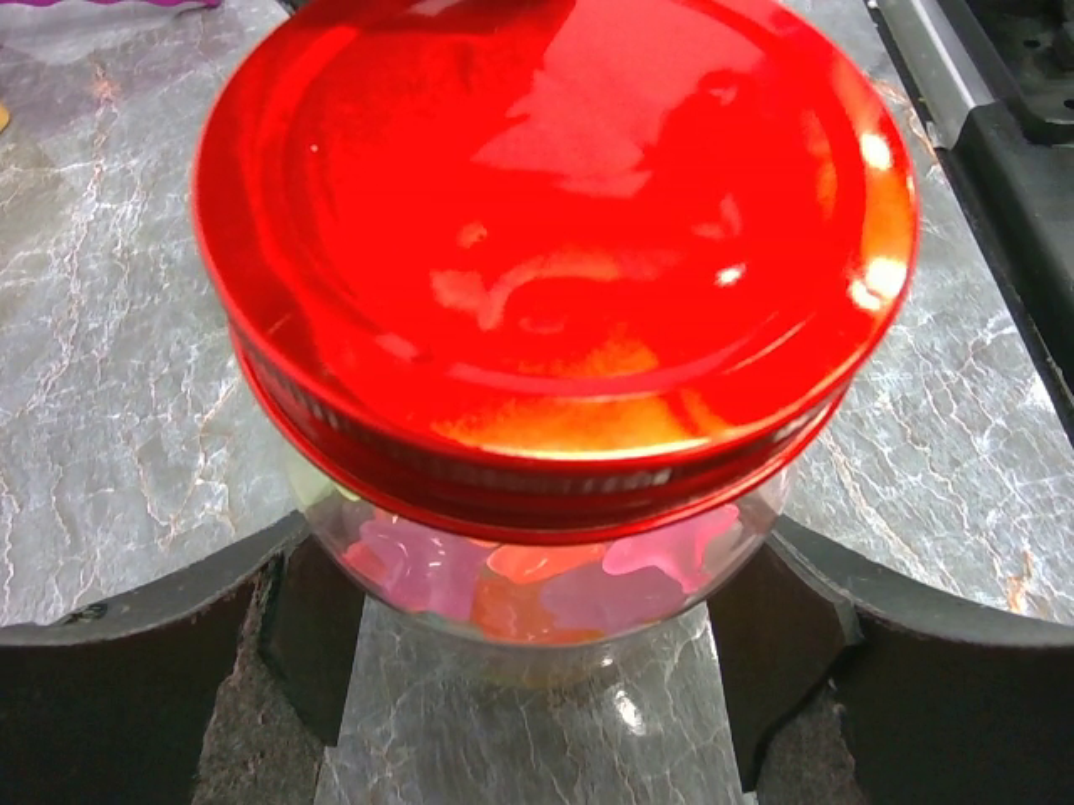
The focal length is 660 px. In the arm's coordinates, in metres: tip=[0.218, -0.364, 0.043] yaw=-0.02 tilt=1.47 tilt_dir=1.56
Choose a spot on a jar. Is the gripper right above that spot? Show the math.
Jar: pixel (554, 577)
Spot straight below the gripper: (539, 487)
Offset right in the image ≈ 0.010 m
Offset up in the image ≈ -0.041 m
Image right, in the arm's axes = (cos(yaw), sin(yaw)) = (cos(-0.02), sin(-0.02)) = (1.000, -0.020)
Image up, in the arm's axes = (-sin(yaw), cos(yaw)) = (0.020, 1.000)
Move = offset right * image right + offset up * image up = 0.010 * (1.000, -0.020) + (-0.041) * (0.020, 1.000) = (0.009, -0.041) m
Target = tip + move = (0.218, -0.364) + (0.009, -0.041) = (0.227, -0.405) m
Length of the move = sqrt(0.009^2 + (-0.041)^2) = 0.042 m
Lined up (within 0.02 m)? 0.042 >= 0.02, so no
